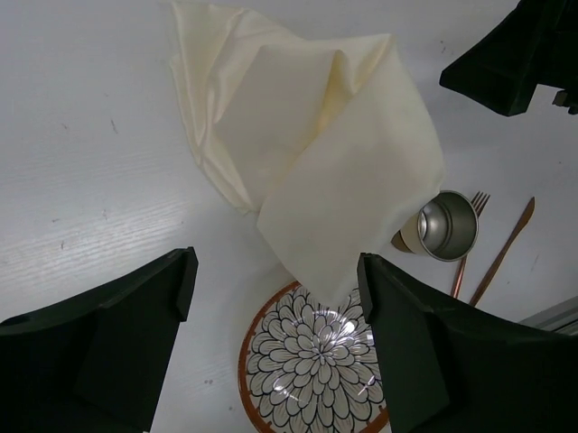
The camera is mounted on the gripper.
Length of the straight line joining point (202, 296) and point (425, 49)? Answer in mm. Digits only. 421
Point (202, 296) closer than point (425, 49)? Yes.
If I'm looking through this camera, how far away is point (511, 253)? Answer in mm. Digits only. 504
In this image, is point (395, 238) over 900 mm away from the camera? No.
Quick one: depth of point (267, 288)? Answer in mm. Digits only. 410
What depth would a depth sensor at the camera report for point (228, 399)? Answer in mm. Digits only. 396
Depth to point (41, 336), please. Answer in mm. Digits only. 63
